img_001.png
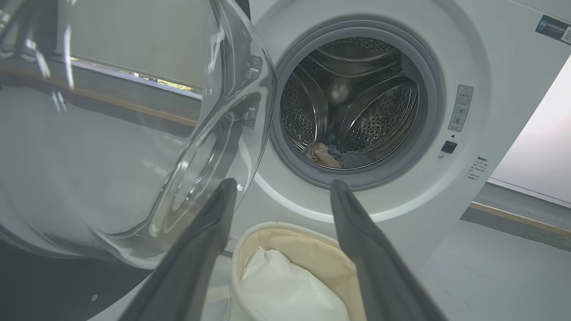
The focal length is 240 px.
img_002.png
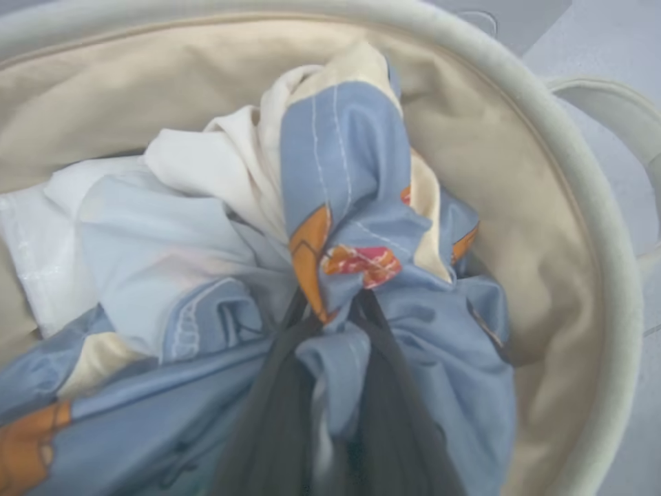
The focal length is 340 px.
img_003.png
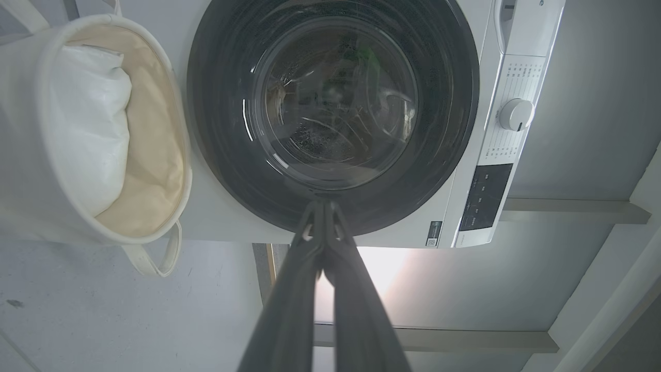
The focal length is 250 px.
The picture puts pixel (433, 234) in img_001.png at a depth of 52.5 cm.
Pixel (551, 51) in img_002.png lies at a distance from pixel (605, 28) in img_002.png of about 9.8 cm.
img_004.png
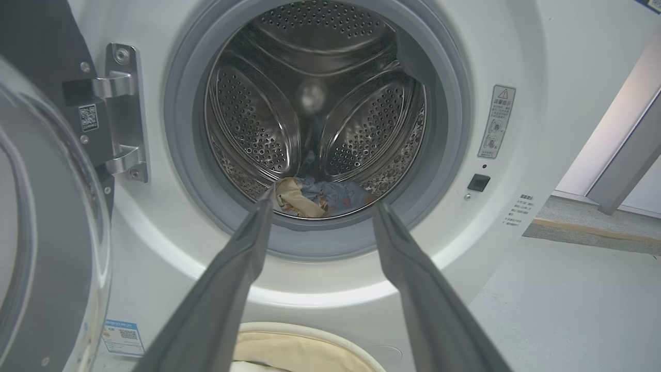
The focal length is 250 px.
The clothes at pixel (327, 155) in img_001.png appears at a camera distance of 64.2 cm.
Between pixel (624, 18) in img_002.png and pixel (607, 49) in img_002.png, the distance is 6.6 cm.
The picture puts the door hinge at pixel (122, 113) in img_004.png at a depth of 24.0 cm.
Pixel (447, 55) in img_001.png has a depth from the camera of 38.5 cm.
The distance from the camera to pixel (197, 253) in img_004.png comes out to 35.1 cm.
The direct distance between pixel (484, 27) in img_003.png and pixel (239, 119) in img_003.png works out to 41.6 cm.
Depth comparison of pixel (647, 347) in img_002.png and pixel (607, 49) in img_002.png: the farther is pixel (607, 49) in img_002.png.
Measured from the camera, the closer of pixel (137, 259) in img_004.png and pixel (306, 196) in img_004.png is pixel (137, 259) in img_004.png.
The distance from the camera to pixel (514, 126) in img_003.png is 41.0 cm.
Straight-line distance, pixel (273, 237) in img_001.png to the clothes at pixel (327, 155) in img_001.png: 25.0 cm.
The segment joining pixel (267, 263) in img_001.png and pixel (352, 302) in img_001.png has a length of 20.5 cm.
